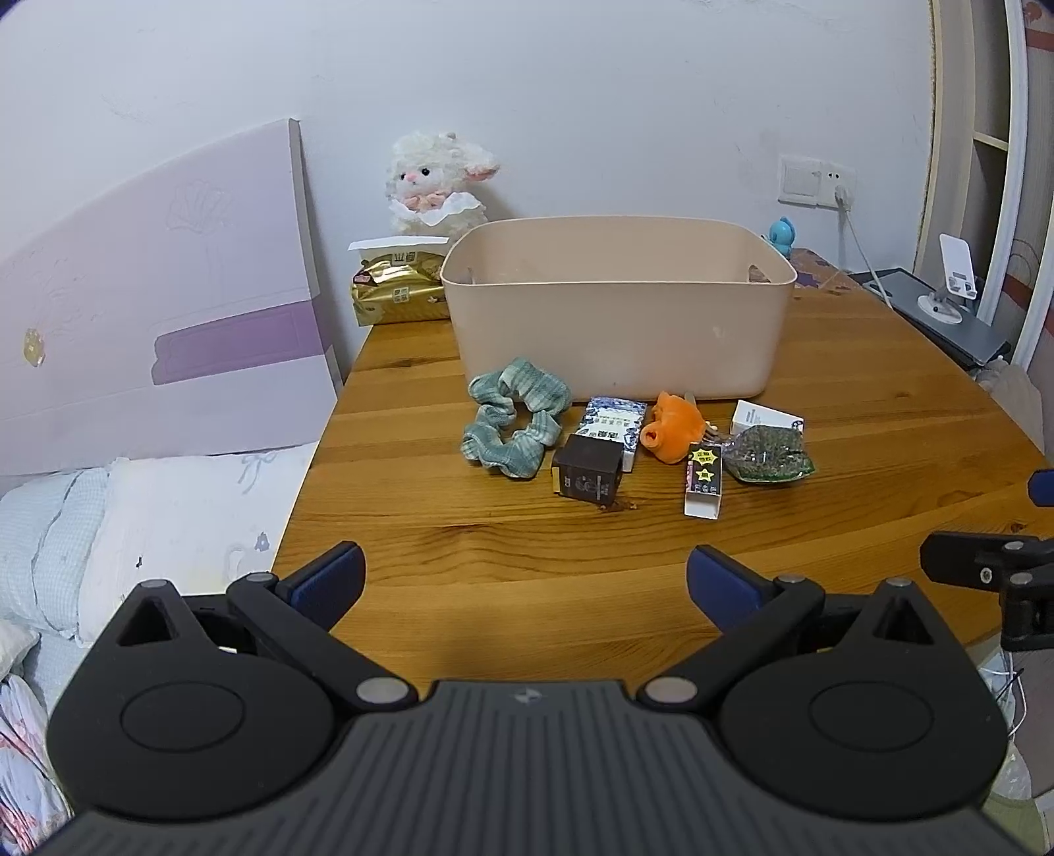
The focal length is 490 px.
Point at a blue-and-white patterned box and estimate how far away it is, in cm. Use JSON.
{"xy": [612, 421], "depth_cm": 37.2}
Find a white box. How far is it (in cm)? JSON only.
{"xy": [767, 416], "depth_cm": 37.6}
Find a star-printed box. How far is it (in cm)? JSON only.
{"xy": [703, 480], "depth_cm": 31.5}
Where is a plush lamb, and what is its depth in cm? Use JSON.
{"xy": [437, 180], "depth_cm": 59.9}
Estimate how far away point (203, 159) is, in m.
0.575
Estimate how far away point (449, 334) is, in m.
0.564
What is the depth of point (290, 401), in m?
0.784
